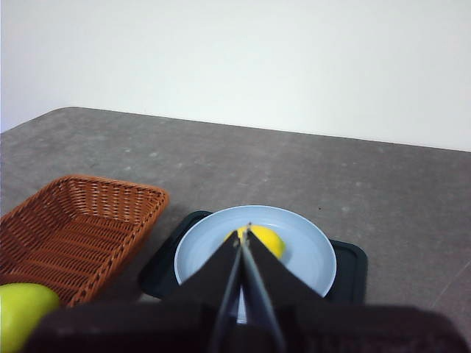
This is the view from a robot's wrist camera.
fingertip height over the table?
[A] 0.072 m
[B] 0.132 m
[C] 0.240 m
[C]
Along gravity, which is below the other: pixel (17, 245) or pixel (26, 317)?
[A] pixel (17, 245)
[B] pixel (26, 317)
[A]
